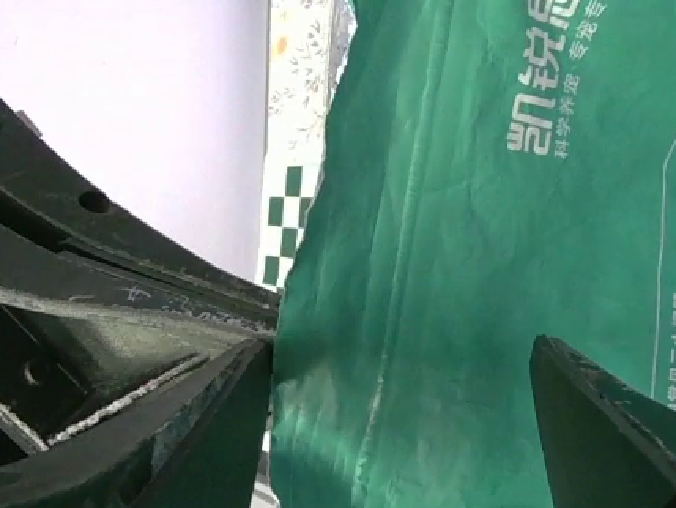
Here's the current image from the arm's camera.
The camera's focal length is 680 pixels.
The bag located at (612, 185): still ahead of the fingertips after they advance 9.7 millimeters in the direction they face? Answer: yep
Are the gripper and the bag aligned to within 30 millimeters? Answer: nope
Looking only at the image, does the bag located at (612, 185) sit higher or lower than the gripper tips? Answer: higher
